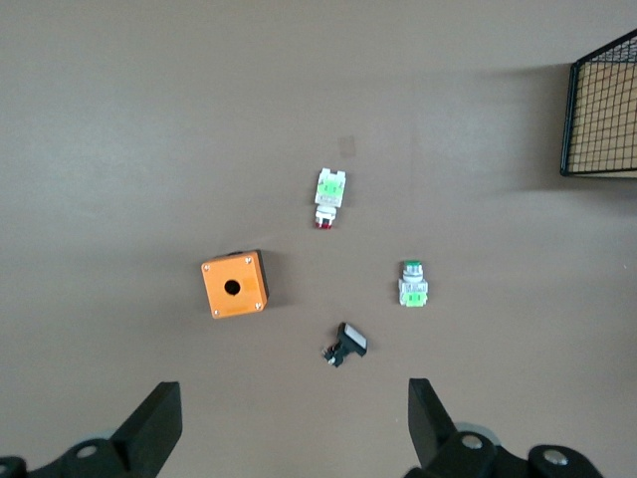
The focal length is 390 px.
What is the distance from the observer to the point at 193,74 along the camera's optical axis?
0.541 m

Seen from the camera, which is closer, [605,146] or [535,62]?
[605,146]

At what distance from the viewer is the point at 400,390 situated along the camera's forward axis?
0.605 metres

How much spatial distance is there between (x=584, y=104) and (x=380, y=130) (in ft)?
0.919

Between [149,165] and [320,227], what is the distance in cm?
26.5

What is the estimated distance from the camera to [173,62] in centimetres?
53.8

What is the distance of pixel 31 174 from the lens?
1.840 ft

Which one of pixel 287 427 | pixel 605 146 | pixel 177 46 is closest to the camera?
pixel 605 146

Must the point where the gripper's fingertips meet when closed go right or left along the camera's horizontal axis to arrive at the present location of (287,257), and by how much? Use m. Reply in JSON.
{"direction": "left", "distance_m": 0.041}

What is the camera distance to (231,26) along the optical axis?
0.532 metres

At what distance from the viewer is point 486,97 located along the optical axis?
0.544 m

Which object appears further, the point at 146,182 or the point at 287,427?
the point at 287,427

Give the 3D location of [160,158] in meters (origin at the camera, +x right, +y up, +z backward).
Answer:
(-0.233, 0.123, -0.557)

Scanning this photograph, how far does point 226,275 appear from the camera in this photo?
517mm

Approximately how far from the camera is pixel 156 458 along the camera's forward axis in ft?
0.421

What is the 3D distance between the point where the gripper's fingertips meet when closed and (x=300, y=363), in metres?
0.454

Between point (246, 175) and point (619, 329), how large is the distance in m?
0.614

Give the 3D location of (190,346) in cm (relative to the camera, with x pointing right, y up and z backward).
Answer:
(-20.3, -15.9, -59.7)

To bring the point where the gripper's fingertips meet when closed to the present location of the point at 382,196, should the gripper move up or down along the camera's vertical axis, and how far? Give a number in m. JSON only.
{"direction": "up", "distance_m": 0.130}

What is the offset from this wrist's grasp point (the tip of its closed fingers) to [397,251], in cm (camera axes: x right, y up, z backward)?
(12.3, 5.0, -41.0)

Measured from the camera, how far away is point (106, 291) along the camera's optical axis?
58.5 centimetres

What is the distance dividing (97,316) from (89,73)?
35.7 centimetres

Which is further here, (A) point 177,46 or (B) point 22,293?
(B) point 22,293

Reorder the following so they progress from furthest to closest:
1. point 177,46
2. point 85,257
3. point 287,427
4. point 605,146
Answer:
point 287,427 → point 85,257 → point 177,46 → point 605,146

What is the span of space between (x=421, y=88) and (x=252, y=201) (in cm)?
29.1

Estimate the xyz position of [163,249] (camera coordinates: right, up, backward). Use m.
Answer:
(-0.236, -0.009, -0.576)

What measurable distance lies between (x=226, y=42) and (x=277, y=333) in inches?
16.82
